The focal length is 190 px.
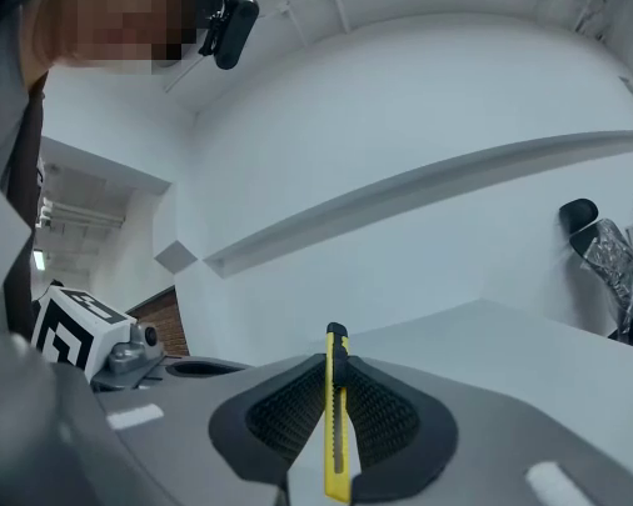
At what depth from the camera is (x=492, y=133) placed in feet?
2.19

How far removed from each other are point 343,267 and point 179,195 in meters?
1.35

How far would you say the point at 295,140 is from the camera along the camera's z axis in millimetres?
1118

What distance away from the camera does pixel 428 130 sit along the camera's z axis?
811 mm

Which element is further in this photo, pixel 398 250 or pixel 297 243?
pixel 297 243

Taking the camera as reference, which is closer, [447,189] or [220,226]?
[447,189]

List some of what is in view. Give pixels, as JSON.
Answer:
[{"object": "knife", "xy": [338, 447]}]

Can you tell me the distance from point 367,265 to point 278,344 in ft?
2.60

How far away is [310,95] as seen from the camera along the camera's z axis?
1.12 metres

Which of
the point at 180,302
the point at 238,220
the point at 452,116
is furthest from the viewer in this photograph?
the point at 180,302

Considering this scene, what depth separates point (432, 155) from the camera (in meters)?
0.80

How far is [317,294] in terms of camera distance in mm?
1120

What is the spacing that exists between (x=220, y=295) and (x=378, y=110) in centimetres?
164.9

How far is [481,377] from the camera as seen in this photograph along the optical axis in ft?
0.88

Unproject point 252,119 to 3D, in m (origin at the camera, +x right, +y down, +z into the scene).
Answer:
(-0.528, -1.049, 1.311)

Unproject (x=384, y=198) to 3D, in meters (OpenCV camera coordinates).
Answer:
(0.386, -0.322, 1.020)

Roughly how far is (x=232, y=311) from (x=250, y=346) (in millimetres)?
305

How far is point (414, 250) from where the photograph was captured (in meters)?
0.93
